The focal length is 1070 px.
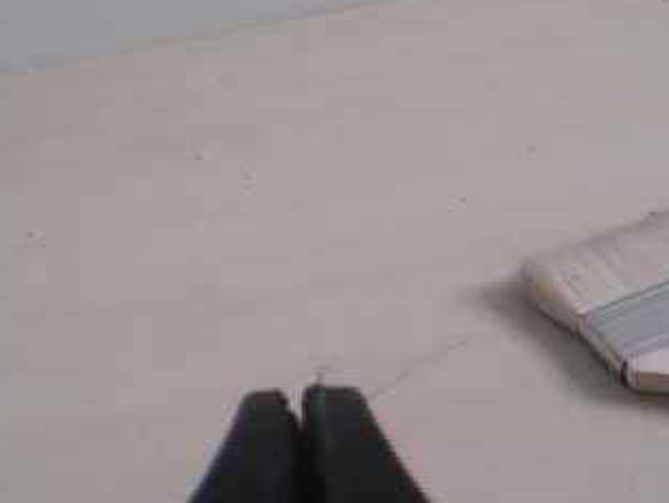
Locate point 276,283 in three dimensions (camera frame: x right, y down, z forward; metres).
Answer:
(-0.025, 0.013, 0.456)

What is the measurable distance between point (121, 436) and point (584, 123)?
0.264 metres

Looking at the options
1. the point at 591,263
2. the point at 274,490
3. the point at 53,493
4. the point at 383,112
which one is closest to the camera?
the point at 274,490

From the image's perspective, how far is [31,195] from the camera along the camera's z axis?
21.51 inches

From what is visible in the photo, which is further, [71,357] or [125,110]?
[125,110]

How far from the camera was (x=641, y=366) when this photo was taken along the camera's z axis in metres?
0.370

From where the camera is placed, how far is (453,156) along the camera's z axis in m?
0.512

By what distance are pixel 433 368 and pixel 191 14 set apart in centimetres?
34.6

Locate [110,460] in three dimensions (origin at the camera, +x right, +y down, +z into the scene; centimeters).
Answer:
(-8.0, 7.4, 38.8)

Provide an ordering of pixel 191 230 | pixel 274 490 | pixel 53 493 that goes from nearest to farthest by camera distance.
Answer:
pixel 274 490, pixel 53 493, pixel 191 230

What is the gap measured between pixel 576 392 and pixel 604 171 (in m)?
0.138

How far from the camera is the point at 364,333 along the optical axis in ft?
1.383

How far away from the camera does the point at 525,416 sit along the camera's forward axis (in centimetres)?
37.4

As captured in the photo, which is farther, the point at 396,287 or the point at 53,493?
the point at 396,287

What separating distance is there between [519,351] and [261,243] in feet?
0.440

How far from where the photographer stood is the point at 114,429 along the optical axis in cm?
40.0

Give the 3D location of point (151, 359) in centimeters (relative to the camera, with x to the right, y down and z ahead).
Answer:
(-7.3, 4.3, 42.8)

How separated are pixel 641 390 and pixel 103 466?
0.618 feet

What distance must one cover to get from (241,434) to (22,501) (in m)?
0.299

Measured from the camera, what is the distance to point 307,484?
0.317 feet

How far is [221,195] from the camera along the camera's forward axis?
517 mm

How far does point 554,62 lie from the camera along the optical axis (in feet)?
1.870

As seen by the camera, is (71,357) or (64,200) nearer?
(71,357)
